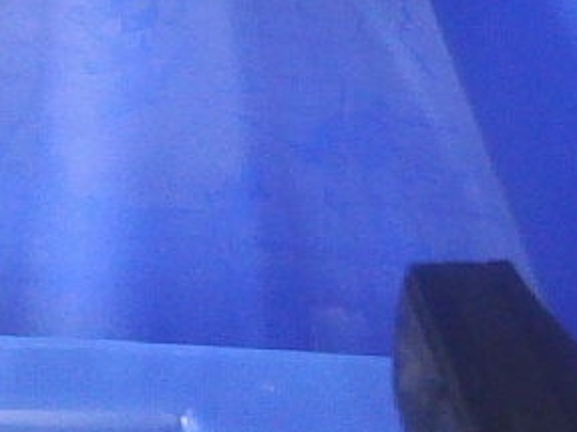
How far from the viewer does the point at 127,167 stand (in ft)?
1.568

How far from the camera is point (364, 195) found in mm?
510

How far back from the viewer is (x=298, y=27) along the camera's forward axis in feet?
1.932

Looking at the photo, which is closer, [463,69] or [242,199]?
[242,199]

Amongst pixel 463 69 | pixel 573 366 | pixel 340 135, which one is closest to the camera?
pixel 573 366

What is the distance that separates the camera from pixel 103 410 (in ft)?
0.690

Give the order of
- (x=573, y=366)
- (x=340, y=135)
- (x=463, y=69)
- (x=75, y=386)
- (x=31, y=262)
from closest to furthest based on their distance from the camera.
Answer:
(x=573, y=366)
(x=75, y=386)
(x=31, y=262)
(x=340, y=135)
(x=463, y=69)

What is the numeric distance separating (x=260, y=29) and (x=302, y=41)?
0.085 ft

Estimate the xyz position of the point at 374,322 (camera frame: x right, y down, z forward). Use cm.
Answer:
(3.7, 4.6, 45.7)

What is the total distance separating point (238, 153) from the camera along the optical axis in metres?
0.507

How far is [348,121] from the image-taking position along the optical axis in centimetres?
54.5

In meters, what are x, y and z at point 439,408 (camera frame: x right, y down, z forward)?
(0.014, 0.018, 0.103)

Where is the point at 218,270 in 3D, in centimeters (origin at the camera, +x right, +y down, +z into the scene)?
(-3.1, 2.4, 45.2)

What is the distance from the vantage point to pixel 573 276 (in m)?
0.480

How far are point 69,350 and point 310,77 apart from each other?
1.204 ft

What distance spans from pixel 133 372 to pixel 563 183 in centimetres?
32.4

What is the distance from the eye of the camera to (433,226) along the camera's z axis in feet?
1.665

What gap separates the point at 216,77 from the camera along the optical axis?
541mm

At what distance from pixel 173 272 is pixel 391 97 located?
0.618 ft

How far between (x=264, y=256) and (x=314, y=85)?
5.26 inches

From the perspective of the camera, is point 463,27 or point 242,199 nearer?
point 242,199

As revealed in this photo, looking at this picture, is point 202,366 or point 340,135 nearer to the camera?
point 202,366

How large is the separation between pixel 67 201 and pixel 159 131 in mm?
71
